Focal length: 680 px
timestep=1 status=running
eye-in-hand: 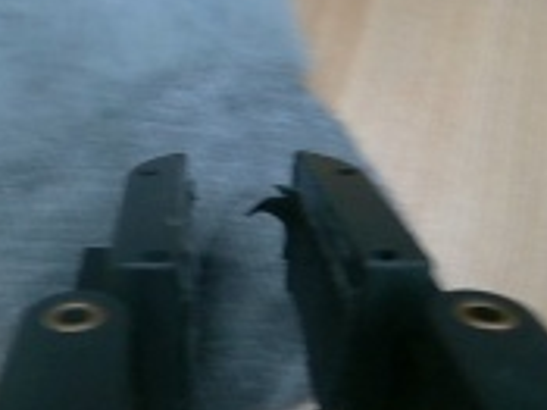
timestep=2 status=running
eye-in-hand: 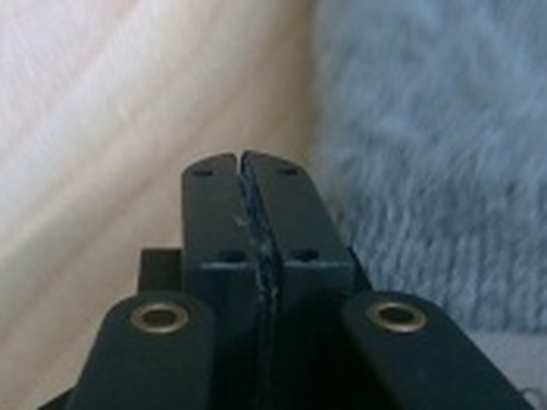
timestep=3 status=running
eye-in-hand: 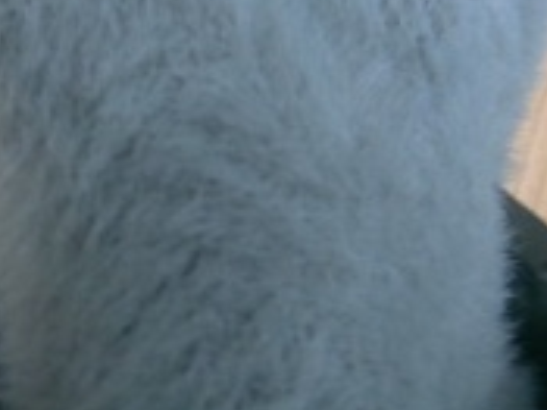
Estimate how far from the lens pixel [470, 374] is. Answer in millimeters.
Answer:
78 millimetres
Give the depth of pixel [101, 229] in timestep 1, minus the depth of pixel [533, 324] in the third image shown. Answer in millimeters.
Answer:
31 millimetres
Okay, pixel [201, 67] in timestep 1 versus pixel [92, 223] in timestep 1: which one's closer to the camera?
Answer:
pixel [92, 223] in timestep 1
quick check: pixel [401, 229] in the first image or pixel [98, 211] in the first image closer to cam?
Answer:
pixel [401, 229] in the first image
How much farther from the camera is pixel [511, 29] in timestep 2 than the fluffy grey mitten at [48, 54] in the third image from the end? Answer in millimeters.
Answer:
26 millimetres
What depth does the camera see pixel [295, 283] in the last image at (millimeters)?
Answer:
70 millimetres
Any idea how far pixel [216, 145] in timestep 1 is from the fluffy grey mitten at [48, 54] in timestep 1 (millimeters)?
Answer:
39 millimetres
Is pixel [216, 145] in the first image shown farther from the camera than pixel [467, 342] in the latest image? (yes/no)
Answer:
yes
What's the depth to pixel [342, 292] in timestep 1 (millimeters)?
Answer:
82 millimetres
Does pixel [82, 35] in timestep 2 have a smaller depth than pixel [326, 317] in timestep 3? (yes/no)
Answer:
no
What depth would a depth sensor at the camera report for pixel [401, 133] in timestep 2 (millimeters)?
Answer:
136 millimetres
